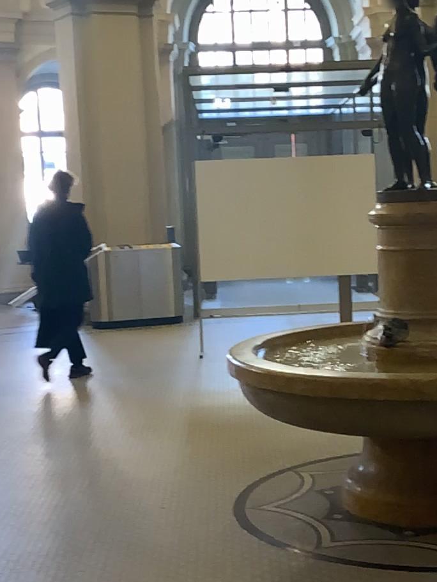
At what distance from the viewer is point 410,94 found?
4.85 metres

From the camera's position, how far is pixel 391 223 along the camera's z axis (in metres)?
4.81

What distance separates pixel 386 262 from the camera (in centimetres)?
490

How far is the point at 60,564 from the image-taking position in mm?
4315

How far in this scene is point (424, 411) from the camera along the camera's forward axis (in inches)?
157

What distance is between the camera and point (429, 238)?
15.4ft
